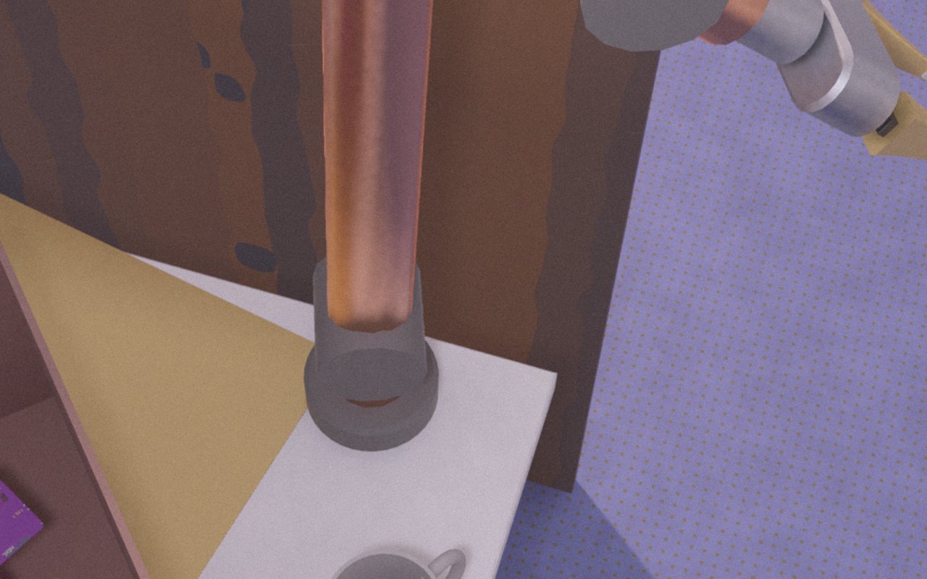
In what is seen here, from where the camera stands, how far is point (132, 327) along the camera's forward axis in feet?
4.292

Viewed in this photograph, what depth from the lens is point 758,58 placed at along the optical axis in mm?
2374

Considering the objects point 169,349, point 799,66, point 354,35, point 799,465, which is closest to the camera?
point 354,35

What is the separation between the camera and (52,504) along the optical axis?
4.017ft

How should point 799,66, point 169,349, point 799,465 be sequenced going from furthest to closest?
point 799,465 > point 169,349 > point 799,66

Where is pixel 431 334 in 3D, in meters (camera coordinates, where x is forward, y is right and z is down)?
(1.783, -0.034, 0.048)

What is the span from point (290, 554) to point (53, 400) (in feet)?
0.738

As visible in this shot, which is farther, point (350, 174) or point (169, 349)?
point (169, 349)

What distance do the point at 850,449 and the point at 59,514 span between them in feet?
3.740

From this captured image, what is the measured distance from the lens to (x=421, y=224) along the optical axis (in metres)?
1.609

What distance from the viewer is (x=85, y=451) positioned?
39.74 inches

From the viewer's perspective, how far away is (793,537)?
198.8 cm

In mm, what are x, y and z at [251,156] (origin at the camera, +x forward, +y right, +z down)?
(1599, -205, -129)

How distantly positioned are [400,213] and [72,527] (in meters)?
0.383

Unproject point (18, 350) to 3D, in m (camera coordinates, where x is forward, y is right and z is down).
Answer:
(1.199, -0.323, 0.044)

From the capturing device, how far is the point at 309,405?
49.26 inches

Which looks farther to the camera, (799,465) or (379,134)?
(799,465)

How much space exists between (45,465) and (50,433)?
0.087ft

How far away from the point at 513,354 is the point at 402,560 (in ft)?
2.218

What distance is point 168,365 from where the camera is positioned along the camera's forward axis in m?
1.291

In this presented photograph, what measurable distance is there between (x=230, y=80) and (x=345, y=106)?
59.4 centimetres

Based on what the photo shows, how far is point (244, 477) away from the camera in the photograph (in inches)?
48.95

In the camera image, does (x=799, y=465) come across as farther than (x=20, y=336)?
Yes
